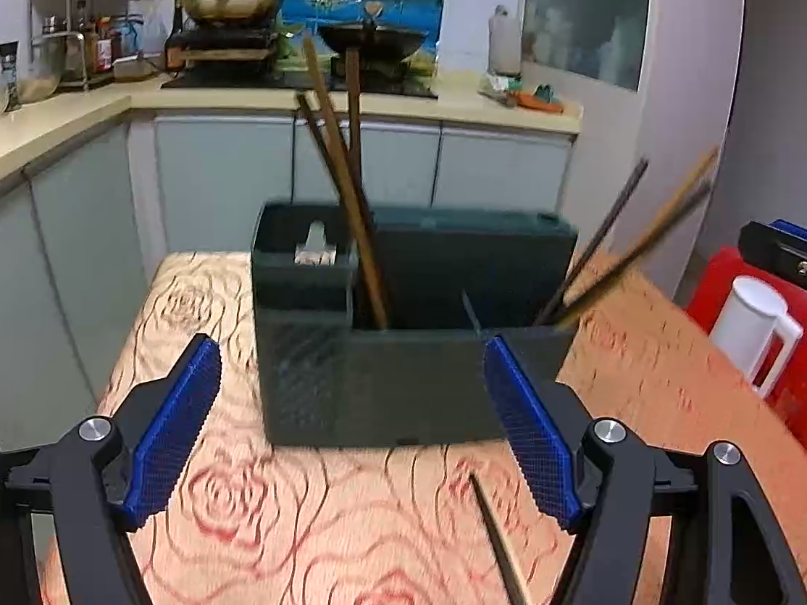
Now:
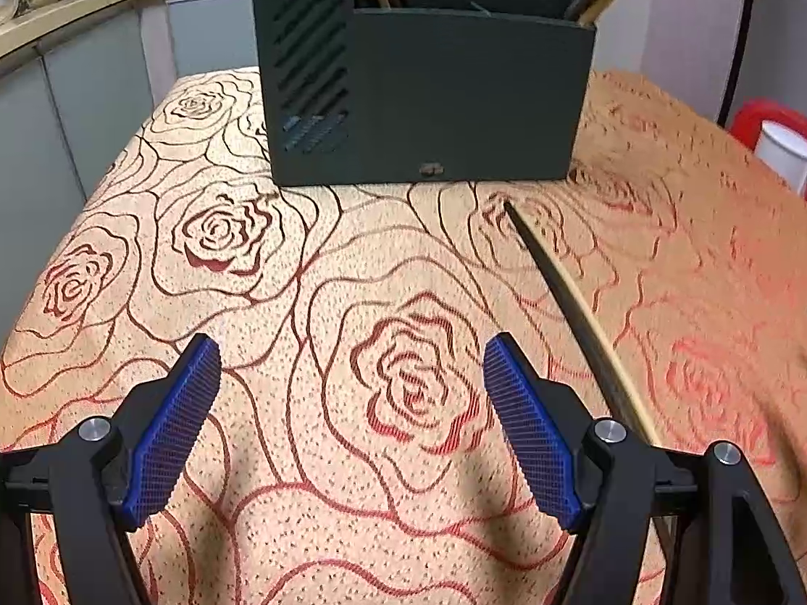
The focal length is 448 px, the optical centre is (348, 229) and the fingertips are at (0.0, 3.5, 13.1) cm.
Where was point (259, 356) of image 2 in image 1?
out of view
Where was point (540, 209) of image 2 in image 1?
[500, 476]
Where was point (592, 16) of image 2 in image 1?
[576, 318]
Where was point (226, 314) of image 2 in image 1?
[237, 584]
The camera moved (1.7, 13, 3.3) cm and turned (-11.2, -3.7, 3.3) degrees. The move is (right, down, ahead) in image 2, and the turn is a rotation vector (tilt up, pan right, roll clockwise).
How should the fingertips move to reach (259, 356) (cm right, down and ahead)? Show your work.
Match in image 1: out of view, so can't triangulate
Estimated depth ≈ 18.4 cm
Right of the camera ≈ -3.8 cm
Down from the camera ≈ 5.5 cm
From the fingertips = (right, down, depth) - fingertips = (-3.8, 5.5, 18.4) - (0.0, 3.5, 13.1) = (-3.8, 2.0, 5.3) cm
Between the fingers? no
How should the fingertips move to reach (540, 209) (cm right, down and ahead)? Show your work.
Match in image 1: (500, 476)
Lens distortion: too large to triangulate
Estimated depth ≈ 26.8 cm
Right of the camera ≈ 12.3 cm
Down from the camera ≈ -1.3 cm
From the fingertips = (right, down, depth) - fingertips = (12.3, -1.3, 26.8) - (0.0, 3.5, 13.1) = (12.3, -4.8, 13.7) cm
Between the fingers? no
